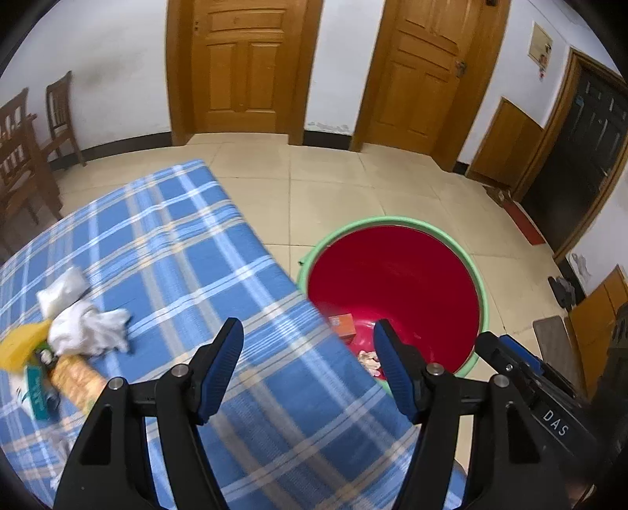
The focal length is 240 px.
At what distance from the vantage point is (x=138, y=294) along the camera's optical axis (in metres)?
0.183

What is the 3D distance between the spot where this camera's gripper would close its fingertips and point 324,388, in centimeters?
6.7

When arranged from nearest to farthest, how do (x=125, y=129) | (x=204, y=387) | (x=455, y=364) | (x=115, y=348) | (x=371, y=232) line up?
(x=204, y=387) < (x=115, y=348) < (x=455, y=364) < (x=371, y=232) < (x=125, y=129)

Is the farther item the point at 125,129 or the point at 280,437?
the point at 125,129

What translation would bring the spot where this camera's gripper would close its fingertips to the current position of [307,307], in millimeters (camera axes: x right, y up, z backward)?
(-3, -6, -70)

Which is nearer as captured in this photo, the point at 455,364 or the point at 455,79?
the point at 455,364

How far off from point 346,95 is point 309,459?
5.662 ft

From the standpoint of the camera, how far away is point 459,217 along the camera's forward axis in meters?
1.346

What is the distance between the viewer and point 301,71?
117.3 cm

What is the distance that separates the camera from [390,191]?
54.13 inches

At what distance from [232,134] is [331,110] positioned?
776mm

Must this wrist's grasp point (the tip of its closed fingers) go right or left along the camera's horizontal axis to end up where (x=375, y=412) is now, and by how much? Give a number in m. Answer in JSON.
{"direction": "right", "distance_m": 0.048}

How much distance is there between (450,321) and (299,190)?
1080mm

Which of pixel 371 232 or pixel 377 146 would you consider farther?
pixel 377 146

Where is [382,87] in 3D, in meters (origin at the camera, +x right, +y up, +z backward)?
(0.542, 1.302, -1.427)

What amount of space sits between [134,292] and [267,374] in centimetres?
14.7

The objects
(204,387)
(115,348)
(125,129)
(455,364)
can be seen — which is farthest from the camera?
(125,129)

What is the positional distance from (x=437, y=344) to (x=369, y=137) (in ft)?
6.137

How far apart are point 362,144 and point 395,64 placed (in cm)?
72.7

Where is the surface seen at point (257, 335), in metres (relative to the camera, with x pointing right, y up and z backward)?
(-0.042, -0.059, -0.180)

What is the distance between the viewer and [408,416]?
64 millimetres

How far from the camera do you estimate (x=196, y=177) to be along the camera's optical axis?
304 millimetres

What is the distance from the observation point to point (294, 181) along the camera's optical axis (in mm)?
1292

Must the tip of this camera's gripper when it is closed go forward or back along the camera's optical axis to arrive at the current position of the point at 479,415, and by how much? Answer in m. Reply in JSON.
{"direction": "back", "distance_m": 0.074}

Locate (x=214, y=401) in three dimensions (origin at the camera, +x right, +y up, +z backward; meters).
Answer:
(-0.035, -0.051, -0.071)

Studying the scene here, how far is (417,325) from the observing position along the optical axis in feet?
1.341

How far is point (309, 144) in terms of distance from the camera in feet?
5.242
